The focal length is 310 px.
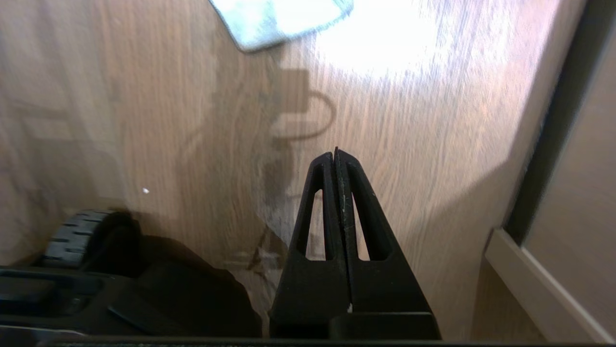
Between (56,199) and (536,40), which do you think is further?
(56,199)

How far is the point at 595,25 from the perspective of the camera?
364 millimetres

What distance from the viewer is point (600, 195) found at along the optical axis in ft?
1.139

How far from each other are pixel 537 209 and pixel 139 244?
634 millimetres

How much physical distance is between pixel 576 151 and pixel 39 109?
74.3 centimetres

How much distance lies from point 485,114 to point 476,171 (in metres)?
0.091

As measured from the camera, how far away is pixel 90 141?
1.554 ft

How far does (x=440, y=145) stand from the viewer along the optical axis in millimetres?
466

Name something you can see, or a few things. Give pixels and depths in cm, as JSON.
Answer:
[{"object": "pale blue-white fluffy cloth", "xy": [279, 18], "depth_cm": 37.5}]

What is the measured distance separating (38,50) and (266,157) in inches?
13.56

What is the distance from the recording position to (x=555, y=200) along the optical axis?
0.411m

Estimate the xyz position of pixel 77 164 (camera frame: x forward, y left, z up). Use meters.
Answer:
(0.490, 0.369, 0.015)

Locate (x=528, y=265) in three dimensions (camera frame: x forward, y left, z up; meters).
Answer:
(0.443, -0.318, -0.132)

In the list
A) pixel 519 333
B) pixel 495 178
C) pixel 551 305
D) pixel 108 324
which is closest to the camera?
pixel 108 324

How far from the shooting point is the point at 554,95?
42.4 centimetres

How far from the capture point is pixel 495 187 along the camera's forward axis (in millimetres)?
497

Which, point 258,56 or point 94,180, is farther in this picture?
point 94,180

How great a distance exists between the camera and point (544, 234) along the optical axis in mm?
430
